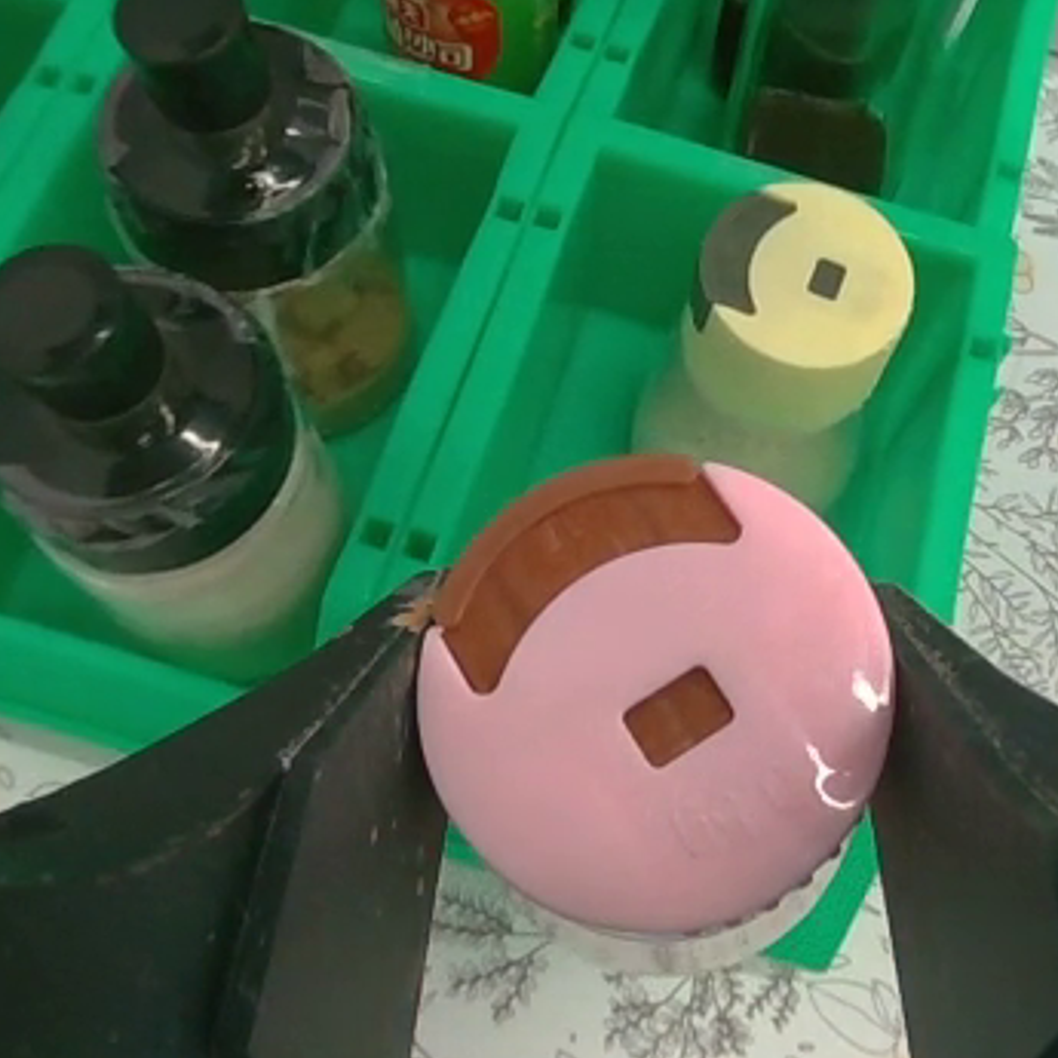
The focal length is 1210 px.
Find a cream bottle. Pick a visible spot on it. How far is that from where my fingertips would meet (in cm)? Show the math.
Where the fingertips would meet: pixel (657, 610), depth ≈ 14.9 cm
Cream bottle: pixel (145, 440), depth ≈ 22.2 cm
Ahead = object depth − fingertip depth = 22.2 − 14.9 = 7.3 cm
Right of the fingertips ≈ -9.6 cm
Down from the fingertips ≈ -2.3 cm
Distance = √(ahead² + right² + down²) = √(7.3² + (-9.6)² + (-2.3)²) = 12.3 cm
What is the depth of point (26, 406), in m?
0.22
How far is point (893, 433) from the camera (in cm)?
34.3
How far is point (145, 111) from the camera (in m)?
0.25
